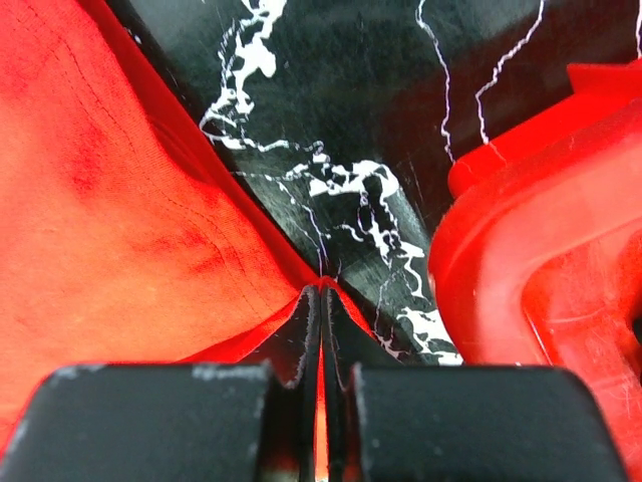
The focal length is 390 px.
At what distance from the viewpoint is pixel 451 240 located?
0.221 ft

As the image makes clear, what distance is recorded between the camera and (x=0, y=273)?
151 millimetres

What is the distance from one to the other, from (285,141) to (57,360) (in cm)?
14.1

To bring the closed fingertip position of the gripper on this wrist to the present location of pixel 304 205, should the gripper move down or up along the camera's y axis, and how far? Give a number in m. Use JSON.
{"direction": "up", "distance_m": 0.034}

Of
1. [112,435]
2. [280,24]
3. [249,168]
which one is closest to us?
[112,435]

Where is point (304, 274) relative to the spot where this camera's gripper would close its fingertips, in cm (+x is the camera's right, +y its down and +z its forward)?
(-0.6, -0.8, 0.4)

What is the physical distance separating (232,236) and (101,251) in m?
0.051

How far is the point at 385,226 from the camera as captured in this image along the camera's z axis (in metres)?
0.146

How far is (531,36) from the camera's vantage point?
0.383 feet

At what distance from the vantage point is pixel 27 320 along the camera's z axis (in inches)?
6.36

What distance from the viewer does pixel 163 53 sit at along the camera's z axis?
0.124 m

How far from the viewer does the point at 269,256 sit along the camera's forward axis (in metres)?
0.147

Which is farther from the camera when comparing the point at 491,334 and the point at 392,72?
the point at 392,72

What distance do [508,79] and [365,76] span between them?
45 mm

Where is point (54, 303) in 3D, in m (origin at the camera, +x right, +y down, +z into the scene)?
(-0.110, 0.024, 0.158)

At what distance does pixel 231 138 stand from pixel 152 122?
2.5 cm

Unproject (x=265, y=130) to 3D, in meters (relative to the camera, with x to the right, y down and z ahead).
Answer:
(-0.020, -0.039, 0.132)

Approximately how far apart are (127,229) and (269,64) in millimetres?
78

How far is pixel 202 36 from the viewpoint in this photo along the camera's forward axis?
0.121 meters

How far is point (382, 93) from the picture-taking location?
12.6 centimetres

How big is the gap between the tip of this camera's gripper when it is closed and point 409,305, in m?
0.038

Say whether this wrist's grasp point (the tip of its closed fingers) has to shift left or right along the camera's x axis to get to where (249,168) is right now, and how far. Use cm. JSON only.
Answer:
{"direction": "left", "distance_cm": 2.5}

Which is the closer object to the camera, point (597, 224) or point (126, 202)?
point (597, 224)

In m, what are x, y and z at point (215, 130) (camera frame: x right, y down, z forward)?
(-0.037, -0.039, 0.133)

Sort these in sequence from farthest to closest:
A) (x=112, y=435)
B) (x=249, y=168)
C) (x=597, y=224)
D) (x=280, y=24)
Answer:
(x=249, y=168) > (x=280, y=24) > (x=597, y=224) > (x=112, y=435)

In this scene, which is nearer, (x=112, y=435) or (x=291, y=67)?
(x=112, y=435)

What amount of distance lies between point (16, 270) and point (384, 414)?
17.2 cm
